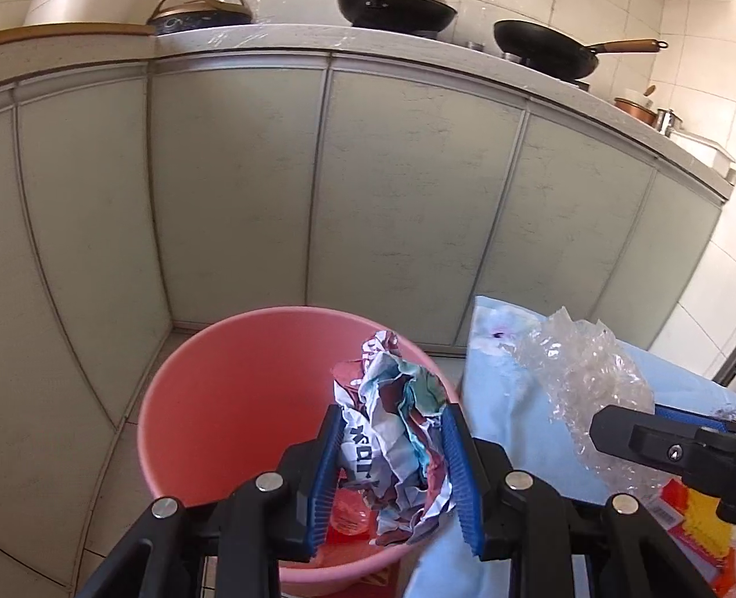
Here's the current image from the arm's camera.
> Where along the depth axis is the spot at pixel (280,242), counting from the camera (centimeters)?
76.9
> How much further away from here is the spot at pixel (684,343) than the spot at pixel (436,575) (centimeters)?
68.3
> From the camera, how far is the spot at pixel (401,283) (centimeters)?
83.5
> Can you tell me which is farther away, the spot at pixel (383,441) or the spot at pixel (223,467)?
spot at pixel (223,467)
